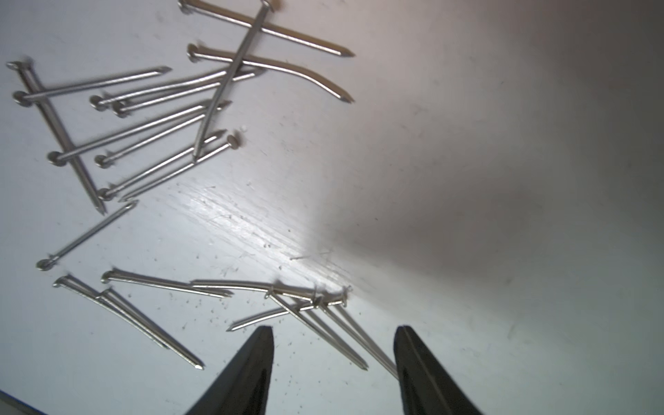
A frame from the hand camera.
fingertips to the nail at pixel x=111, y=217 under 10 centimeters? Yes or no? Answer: No
